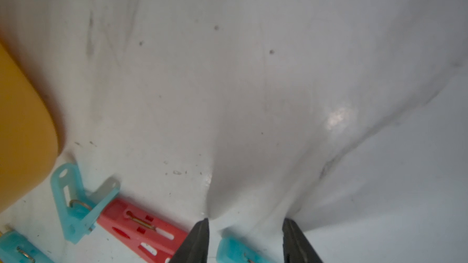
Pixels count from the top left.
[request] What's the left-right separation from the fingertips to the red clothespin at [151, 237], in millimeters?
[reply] 54 millimeters left, more or less.
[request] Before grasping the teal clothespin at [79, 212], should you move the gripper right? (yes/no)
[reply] no
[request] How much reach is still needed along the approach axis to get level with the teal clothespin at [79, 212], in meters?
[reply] That'd be 0.009 meters.
